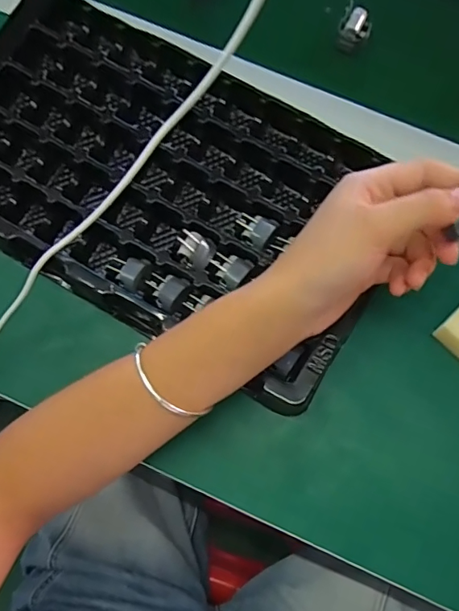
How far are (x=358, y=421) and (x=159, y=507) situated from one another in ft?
0.87

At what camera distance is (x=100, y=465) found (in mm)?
311

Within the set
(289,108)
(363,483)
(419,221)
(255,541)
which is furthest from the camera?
(255,541)

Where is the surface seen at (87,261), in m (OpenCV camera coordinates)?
(-0.111, -0.031, 0.398)

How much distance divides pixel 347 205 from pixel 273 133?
164mm

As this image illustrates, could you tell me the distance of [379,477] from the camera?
1.115ft

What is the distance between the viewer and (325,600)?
0.45m

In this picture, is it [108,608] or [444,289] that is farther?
[108,608]

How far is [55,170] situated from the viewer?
425mm

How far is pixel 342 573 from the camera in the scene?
1.524 ft

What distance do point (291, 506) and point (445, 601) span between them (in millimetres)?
127

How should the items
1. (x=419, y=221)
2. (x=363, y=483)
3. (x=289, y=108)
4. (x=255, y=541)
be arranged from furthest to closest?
1. (x=255, y=541)
2. (x=289, y=108)
3. (x=363, y=483)
4. (x=419, y=221)

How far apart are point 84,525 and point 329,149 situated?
41.4cm

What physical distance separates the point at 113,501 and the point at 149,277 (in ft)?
0.82

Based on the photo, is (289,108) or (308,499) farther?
(289,108)

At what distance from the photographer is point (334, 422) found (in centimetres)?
35.4

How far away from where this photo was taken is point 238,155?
0.41 m

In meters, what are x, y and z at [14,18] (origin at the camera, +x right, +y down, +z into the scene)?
(-0.170, -0.220, 0.443)

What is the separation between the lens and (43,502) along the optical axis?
0.29 m

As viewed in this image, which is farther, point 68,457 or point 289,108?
point 289,108

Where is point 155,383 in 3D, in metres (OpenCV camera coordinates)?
(-0.046, 0.049, 0.294)

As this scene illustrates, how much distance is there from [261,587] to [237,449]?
0.24 metres

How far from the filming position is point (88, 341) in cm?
40.2
